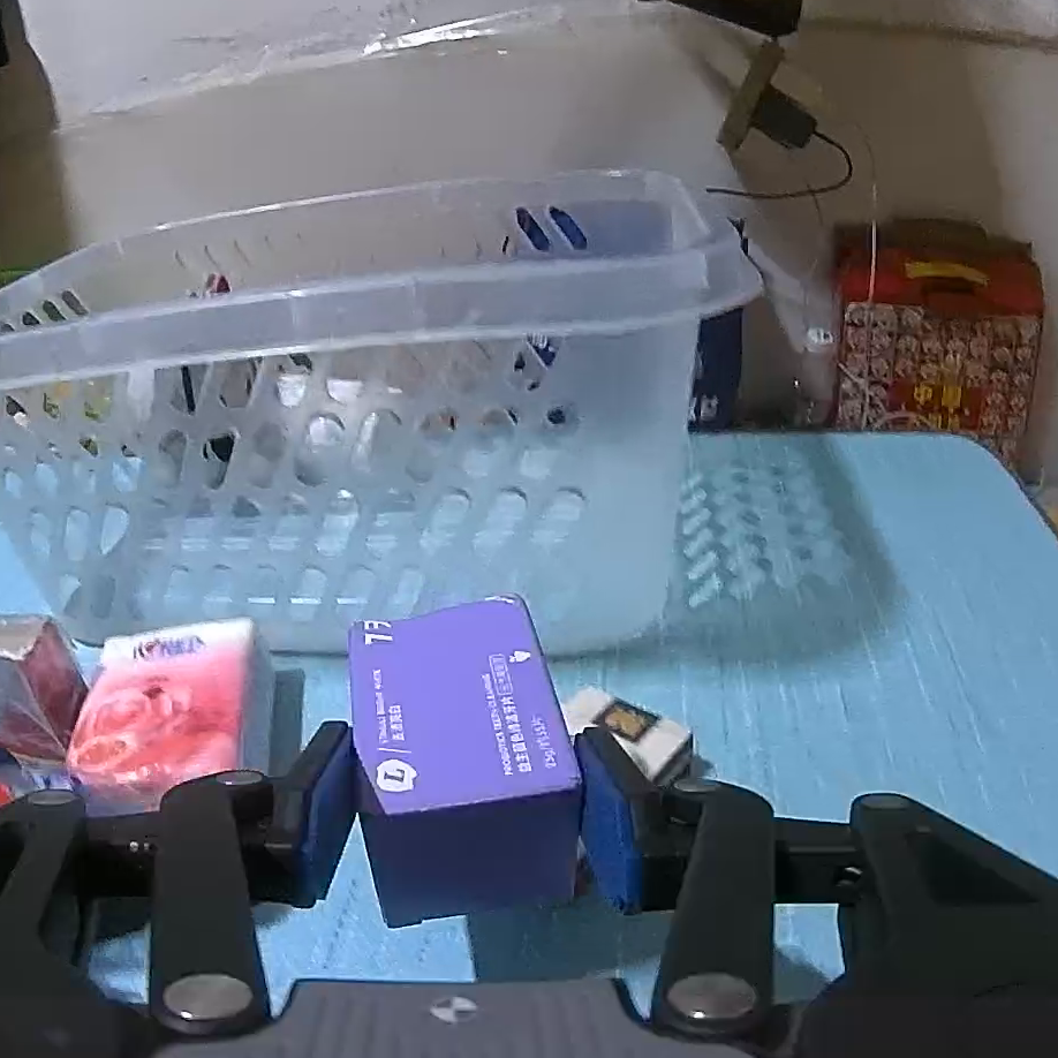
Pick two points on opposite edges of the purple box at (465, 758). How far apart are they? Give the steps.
True size ≈ 3.2 cm
Edge pixels: (363, 774), (571, 742)
Size in the image = √((571 - 363)² + (774 - 742)²) = 210 px
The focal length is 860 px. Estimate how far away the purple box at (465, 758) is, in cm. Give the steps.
Distance from the camera = focal length × true size / size in the image = 860 × 3.2 / 210 = 13.1 cm
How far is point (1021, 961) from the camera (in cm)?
5.2
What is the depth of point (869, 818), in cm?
8.4
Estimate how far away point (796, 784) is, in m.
0.21
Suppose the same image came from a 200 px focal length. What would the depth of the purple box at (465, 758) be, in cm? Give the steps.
Distance from the camera = focal length × true size / size in the image = 200 × 3.2 / 210 = 3.0 cm
